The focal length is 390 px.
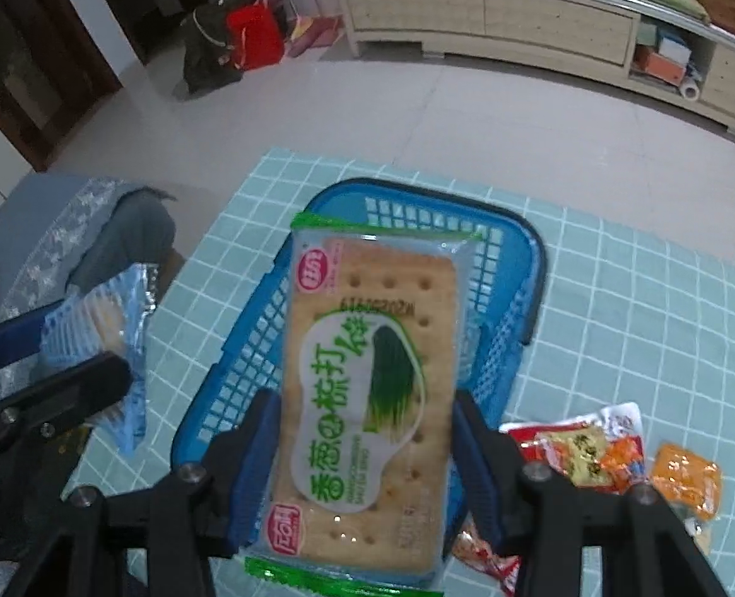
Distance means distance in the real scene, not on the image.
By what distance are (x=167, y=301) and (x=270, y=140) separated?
97.5 centimetres

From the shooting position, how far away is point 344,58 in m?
1.392

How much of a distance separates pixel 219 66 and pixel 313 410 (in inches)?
70.50

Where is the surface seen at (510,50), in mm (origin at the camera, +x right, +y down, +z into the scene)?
(519, -893, 1115)

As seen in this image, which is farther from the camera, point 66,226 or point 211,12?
point 211,12

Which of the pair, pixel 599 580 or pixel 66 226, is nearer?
pixel 599 580

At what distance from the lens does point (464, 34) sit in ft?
3.715

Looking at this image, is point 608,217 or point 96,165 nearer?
point 608,217

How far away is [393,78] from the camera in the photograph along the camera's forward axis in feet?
4.113

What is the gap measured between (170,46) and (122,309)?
3.027 meters

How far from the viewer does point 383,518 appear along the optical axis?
0.302ft

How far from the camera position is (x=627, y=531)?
0.053 m

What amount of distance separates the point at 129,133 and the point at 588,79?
2055mm

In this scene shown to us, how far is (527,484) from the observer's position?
0.223ft

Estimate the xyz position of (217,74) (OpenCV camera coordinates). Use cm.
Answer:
(-66.8, -100.6, 142.6)

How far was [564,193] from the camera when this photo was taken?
35.06 inches

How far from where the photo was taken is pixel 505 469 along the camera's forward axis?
74 millimetres
